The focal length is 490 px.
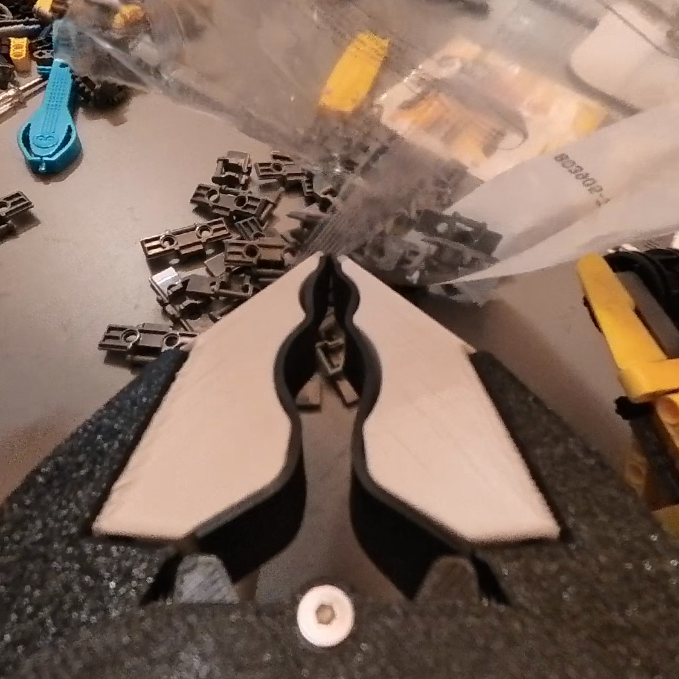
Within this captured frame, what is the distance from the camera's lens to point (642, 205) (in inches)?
4.23

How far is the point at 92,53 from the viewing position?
0.382 feet

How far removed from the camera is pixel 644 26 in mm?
85

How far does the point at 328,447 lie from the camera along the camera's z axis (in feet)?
0.600

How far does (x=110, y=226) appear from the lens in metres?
0.218

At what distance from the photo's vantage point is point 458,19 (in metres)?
0.090

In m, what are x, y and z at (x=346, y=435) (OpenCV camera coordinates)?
(0.003, 0.035, 0.186)

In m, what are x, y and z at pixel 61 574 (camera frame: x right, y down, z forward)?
(-0.034, 0.028, 0.061)

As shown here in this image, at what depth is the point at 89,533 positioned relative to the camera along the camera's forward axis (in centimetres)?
6.6

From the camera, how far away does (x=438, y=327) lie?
103 millimetres

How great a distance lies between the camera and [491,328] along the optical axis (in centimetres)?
21.9

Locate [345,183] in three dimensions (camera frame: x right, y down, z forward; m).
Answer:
(0.002, -0.044, 0.132)
